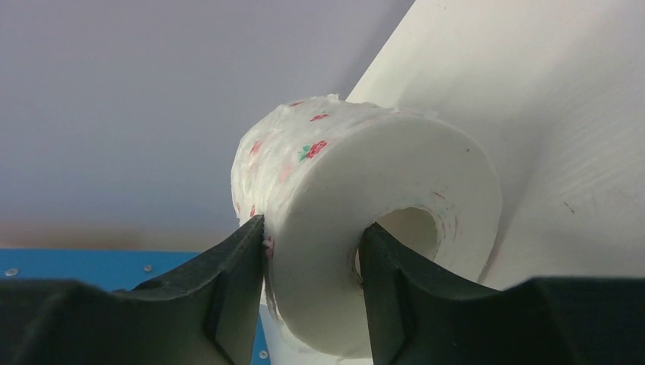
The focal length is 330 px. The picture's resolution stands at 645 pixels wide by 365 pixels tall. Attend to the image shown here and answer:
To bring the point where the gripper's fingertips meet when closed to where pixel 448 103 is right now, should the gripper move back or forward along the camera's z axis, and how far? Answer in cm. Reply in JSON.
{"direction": "forward", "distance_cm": 5.4}

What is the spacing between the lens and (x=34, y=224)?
0.38 m

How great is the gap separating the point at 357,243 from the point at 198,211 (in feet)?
1.16

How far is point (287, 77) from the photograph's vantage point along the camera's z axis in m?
0.28

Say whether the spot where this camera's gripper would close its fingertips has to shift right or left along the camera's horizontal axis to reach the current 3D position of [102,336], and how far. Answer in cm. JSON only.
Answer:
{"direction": "left", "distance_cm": 2.6}

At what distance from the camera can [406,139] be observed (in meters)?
0.12

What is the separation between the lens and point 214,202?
42.4cm

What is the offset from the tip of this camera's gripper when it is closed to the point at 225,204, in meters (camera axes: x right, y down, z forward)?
(-0.121, 0.012, 0.284)

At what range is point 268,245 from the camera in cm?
12.1

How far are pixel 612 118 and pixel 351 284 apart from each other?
0.12m

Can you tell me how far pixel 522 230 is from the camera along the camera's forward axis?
15.5 centimetres

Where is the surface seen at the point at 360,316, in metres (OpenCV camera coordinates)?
(0.017, 0.056, 0.137)

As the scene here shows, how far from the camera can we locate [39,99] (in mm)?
252

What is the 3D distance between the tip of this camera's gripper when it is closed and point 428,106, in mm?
122

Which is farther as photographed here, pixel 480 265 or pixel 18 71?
pixel 18 71

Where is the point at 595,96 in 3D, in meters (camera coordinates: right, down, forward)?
(0.114, -0.035, 0.135)

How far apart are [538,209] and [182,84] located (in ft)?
0.85

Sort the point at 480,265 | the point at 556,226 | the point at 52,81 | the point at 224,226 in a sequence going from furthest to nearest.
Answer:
the point at 224,226
the point at 52,81
the point at 480,265
the point at 556,226

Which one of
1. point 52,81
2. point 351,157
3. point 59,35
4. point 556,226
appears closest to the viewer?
point 351,157

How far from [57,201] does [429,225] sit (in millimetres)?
399

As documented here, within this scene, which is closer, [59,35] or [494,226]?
[494,226]

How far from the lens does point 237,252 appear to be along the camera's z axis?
0.10 meters

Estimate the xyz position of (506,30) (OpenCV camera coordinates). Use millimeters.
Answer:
(100, -81, 174)

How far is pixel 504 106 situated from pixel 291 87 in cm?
17.9

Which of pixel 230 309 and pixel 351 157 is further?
pixel 351 157

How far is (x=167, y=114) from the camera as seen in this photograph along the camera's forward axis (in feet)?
0.95

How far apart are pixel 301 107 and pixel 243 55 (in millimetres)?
124
